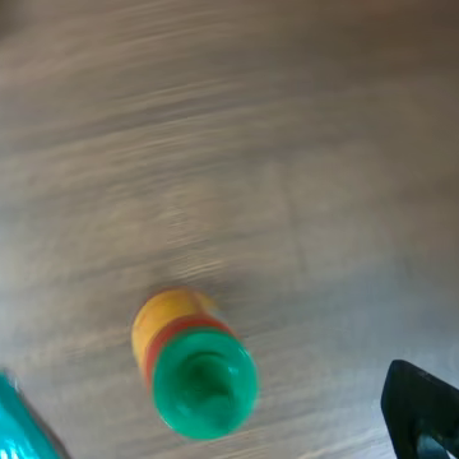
The green lid at column 205, row 381 sits 7.0 cm from the gripper's fingertips.
